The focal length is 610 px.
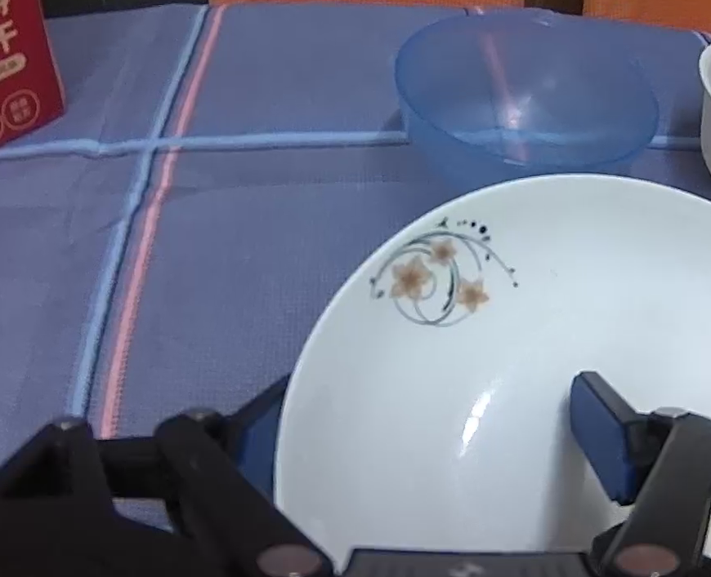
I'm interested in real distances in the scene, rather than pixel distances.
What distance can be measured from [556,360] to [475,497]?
0.144ft

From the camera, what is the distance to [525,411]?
15.2 cm

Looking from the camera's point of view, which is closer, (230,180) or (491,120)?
(230,180)

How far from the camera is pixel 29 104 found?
237 mm

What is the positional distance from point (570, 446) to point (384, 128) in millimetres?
152

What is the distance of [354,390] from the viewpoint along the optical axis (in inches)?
5.42

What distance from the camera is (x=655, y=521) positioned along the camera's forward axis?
0.065 metres

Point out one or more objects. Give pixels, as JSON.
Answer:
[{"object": "blue clear bowl", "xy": [525, 101]}]

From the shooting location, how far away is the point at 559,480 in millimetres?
143

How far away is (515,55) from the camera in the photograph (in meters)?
0.240

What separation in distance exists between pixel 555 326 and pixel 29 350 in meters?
0.165

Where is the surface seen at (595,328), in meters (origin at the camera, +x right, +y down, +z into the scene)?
(0.066, 0.012, 0.160)

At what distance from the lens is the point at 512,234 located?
159 millimetres

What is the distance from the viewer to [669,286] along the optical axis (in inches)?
6.29

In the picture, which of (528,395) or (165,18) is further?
(165,18)

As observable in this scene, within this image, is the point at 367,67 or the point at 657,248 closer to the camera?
the point at 657,248

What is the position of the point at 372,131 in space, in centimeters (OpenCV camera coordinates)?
(0.6, -6.4, 24.5)

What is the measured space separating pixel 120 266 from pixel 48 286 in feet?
0.094
